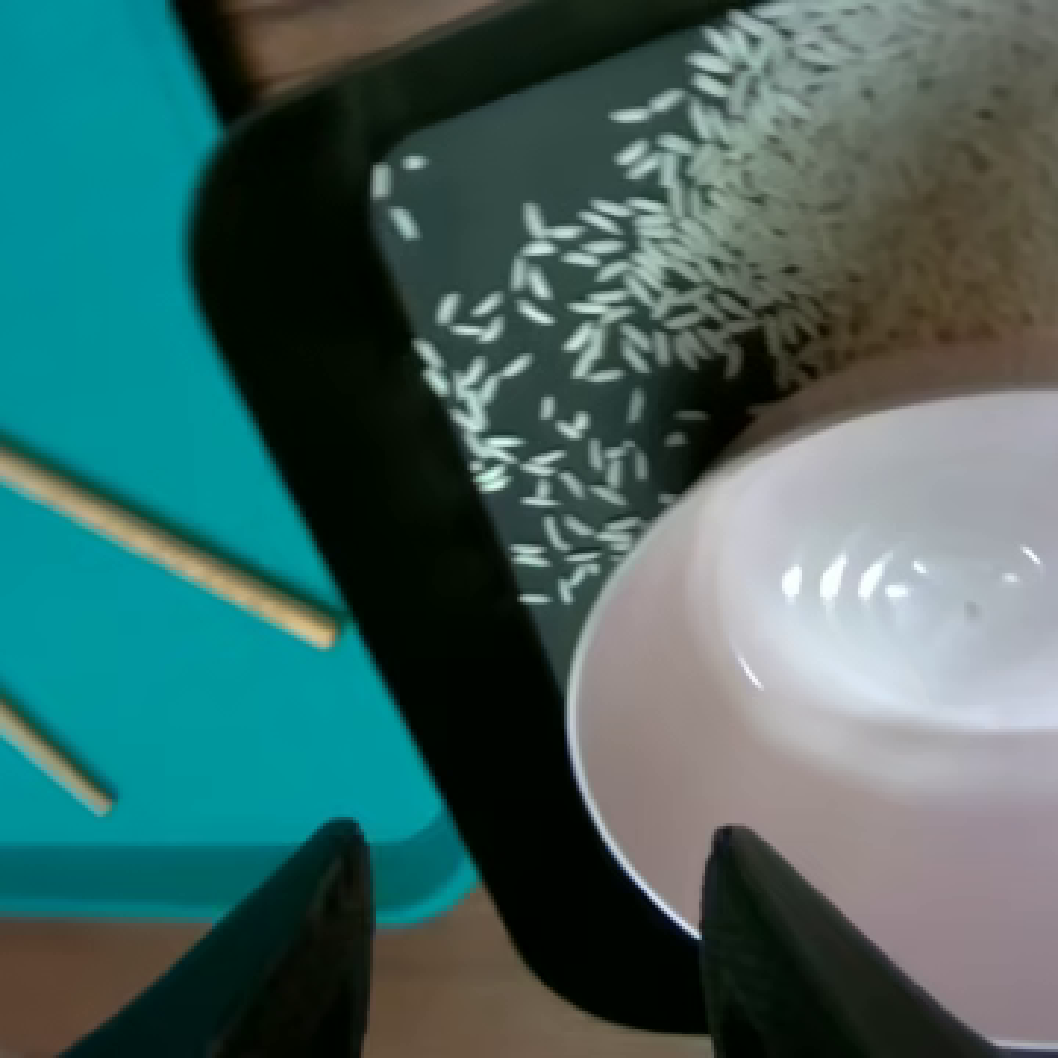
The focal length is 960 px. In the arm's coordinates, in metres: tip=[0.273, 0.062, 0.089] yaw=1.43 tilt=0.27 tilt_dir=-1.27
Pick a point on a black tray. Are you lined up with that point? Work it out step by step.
Black tray: pixel (295, 292)
Going straight down, the gripper lands at: (661, 455)
Offset right in the picture: about -0.061 m
Offset up in the picture: about 0.030 m
Picture right, in the arm's axes = (cos(yaw), sin(yaw)) = (cos(1.43), sin(1.43)) = (0.140, 0.990)
Picture up, in the arm's axes = (-sin(yaw), cos(yaw)) = (-0.990, 0.140)
Move = offset right * picture right + offset up * picture up = -0.061 * (0.140, 0.990) + 0.030 * (-0.990, 0.140) = (-0.038, -0.056) m
New position = tip + move = (0.273, 0.062) + (-0.038, -0.056) = (0.235, 0.006) m
Length of the move = sqrt((-0.038)^2 + (-0.056)^2) = 0.068 m
Lined up (within 0.02 m)? 0.068 >= 0.02, so no
